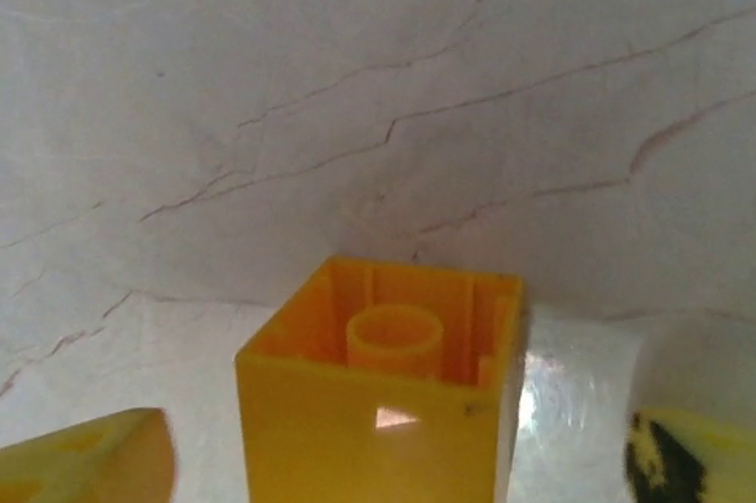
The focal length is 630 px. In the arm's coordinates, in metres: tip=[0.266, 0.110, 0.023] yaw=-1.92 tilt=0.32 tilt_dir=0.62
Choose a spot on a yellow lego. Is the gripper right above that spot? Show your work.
Yellow lego: pixel (381, 384)
Going straight down, the gripper lands at: (398, 440)
Error right in the image ≈ 0.002 m
Error up in the image ≈ 0.020 m
Image right, in the arm's axes = (cos(yaw), sin(yaw)) = (cos(-1.92), sin(-1.92)) = (-0.342, -0.940)
Image up, in the arm's axes = (-sin(yaw), cos(yaw)) = (0.940, -0.342)
Move = error right × image right + error up × image up = 0.002 × (-0.342, -0.940) + 0.020 × (0.940, -0.342) = (0.018, -0.009) m
Target = tip + move = (0.266, 0.110) + (0.018, -0.009) = (0.284, 0.101) m
Distance to move = √(0.018² + (-0.009)²) = 0.02012 m
Lined up (within 0.02 m)? 0.02012 ≥ 0.02, so no
